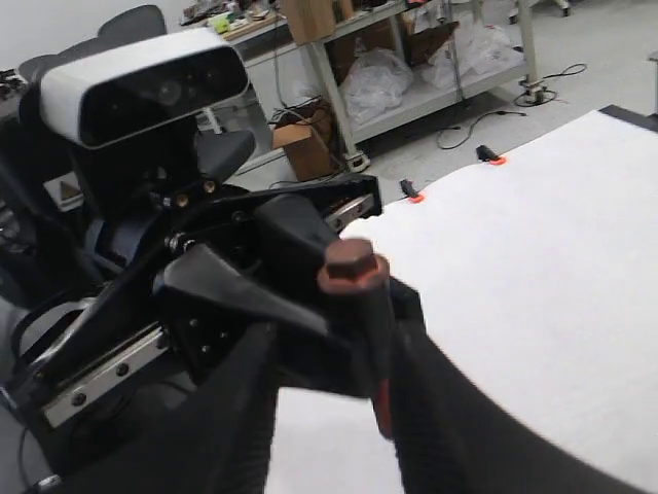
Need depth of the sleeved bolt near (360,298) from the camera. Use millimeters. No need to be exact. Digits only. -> 131
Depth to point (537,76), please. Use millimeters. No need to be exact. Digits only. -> 2723
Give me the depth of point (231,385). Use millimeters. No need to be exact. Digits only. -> 86
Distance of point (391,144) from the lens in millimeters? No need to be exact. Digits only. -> 2915
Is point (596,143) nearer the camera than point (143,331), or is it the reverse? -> point (143,331)
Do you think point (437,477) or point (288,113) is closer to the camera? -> point (437,477)
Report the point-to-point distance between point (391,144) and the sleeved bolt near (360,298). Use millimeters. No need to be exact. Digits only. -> 2845
